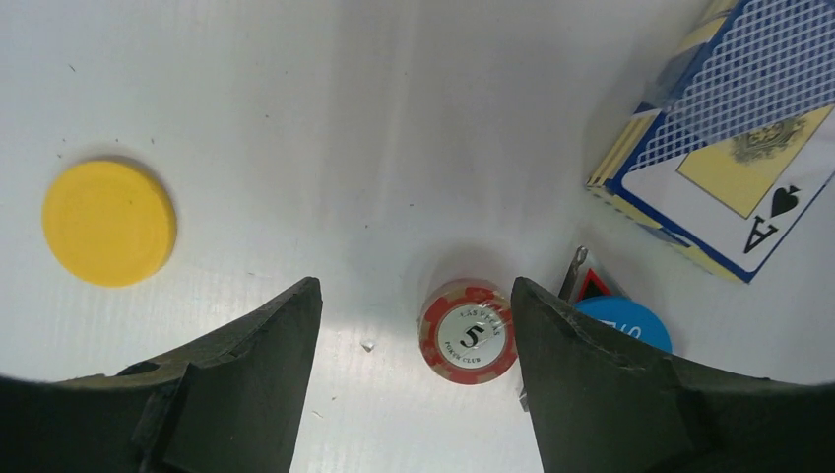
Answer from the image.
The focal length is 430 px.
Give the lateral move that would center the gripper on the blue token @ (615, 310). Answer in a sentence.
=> Lining my fingers up with the blue token @ (615, 310) takes a sideways move of 7.5 cm right.
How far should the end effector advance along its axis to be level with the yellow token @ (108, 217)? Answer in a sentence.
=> For the fingertips to be even with the yellow token @ (108, 217), the arm must advance 2.9 cm.
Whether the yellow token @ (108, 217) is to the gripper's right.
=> No
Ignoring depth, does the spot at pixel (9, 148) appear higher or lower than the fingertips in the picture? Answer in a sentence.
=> The spot at pixel (9, 148) is higher in the picture.
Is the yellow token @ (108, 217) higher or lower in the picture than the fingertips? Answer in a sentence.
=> The yellow token @ (108, 217) is higher in the picture.
